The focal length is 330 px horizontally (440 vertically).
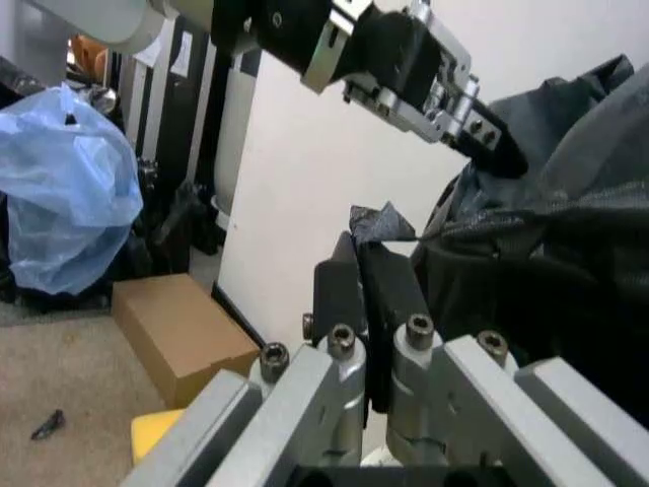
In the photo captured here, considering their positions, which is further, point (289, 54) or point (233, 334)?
point (233, 334)

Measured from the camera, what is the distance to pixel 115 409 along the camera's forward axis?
0.551 meters

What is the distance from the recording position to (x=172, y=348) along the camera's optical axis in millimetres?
636

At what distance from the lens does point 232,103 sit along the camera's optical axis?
3.918 feet

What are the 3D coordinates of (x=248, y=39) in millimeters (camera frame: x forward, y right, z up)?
(178, -40, 84)

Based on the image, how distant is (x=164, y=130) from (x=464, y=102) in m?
1.159

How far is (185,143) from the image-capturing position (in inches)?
47.03

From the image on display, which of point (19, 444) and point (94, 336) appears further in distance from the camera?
point (94, 336)

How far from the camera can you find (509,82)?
438mm

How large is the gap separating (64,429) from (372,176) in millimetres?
573

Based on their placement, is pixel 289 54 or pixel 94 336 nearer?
pixel 289 54

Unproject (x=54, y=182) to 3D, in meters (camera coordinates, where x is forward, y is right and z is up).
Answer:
(0.627, -0.517, 0.092)

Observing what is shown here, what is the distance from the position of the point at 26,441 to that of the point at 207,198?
3.066 feet

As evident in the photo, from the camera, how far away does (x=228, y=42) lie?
0.587ft

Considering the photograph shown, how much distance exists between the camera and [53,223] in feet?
2.075

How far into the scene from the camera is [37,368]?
0.556 meters

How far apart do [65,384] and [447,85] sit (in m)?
0.678

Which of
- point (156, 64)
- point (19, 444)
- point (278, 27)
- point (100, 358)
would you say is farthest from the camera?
point (156, 64)

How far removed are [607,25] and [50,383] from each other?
0.876 m

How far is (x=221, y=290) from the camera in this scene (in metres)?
0.911

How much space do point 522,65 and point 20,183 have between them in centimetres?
85.2

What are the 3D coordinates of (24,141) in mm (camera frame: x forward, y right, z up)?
(606, -555, 145)

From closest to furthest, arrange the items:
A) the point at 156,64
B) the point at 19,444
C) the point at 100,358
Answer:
the point at 19,444 → the point at 100,358 → the point at 156,64
